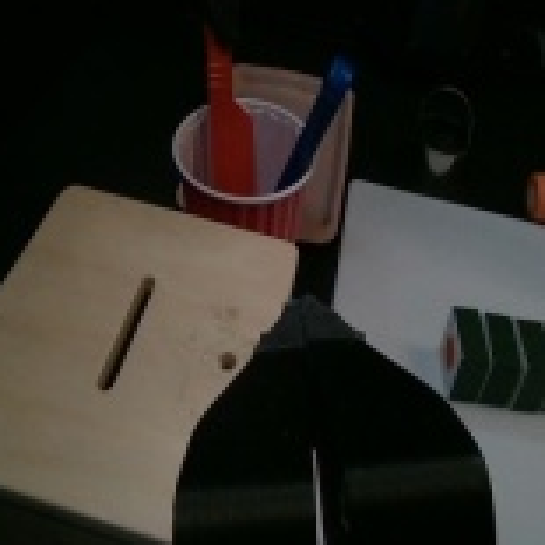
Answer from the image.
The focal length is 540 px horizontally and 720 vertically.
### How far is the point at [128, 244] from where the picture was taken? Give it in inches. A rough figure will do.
Its depth is about 12 in.

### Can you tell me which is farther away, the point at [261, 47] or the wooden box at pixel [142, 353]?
The point at [261, 47] is the more distant one.

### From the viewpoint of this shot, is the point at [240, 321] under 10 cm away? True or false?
false

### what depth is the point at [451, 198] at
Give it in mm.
549 mm.

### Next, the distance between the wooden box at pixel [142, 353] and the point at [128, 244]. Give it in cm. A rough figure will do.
Around 6 cm.

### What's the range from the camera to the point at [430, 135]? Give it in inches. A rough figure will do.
The depth is 23 in.

